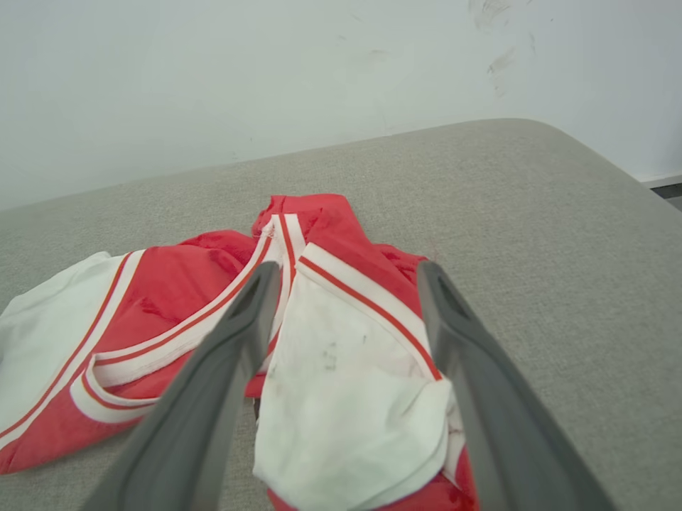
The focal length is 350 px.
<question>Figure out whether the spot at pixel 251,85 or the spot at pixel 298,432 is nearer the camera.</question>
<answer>the spot at pixel 298,432</answer>
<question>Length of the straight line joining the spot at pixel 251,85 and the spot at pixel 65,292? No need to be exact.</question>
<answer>0.41 meters</answer>
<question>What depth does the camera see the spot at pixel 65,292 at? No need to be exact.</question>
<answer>0.28 meters</answer>
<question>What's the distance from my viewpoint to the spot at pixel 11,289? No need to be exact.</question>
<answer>0.31 meters</answer>
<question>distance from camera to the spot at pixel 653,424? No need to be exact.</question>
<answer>0.17 meters</answer>
